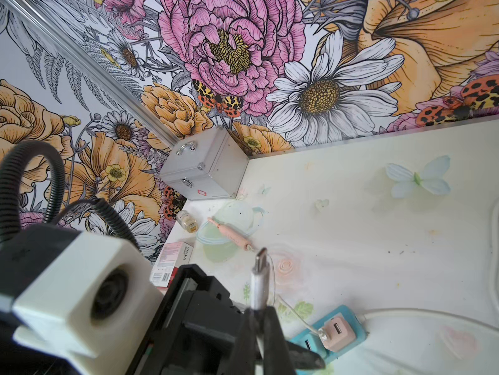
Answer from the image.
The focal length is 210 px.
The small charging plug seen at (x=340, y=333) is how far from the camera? 29.0 cm
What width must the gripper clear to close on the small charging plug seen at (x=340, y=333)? 4.5 cm
